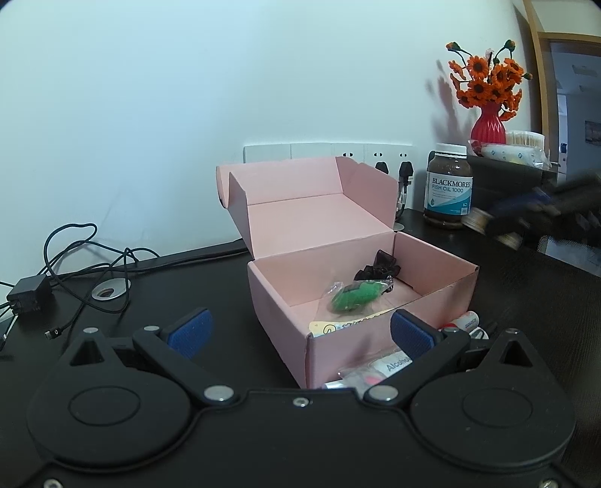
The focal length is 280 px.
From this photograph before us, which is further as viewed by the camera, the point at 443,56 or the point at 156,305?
the point at 443,56

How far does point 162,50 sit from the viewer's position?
1.093 feet

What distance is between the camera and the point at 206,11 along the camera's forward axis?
34.0cm

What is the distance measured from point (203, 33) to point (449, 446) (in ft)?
1.775

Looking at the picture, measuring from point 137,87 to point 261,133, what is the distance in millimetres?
232

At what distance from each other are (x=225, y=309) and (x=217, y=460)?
249 millimetres

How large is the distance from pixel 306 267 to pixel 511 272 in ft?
0.990

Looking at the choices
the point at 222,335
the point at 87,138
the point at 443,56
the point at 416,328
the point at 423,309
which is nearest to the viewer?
the point at 416,328

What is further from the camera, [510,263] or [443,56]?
[443,56]

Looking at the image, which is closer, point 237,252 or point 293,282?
point 293,282

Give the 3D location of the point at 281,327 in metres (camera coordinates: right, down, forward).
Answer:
(-0.013, 0.058, 0.189)

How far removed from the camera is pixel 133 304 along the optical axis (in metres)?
0.280

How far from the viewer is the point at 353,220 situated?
12.81 inches

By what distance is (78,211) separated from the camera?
341 mm

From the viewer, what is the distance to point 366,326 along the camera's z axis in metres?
0.165

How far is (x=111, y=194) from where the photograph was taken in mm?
365

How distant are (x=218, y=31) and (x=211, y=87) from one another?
0.368 feet

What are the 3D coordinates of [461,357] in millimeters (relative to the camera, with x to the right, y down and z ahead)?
(54, 38, 78)

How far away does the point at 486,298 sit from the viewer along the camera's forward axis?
26.7 cm

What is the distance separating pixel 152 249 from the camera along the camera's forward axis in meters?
0.418

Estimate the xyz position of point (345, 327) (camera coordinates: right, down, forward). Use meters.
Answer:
(0.026, 0.049, 0.158)

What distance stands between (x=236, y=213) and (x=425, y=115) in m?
0.613

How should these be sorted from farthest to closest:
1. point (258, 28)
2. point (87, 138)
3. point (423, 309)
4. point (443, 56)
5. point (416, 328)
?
point (443, 56) → point (258, 28) → point (87, 138) → point (423, 309) → point (416, 328)
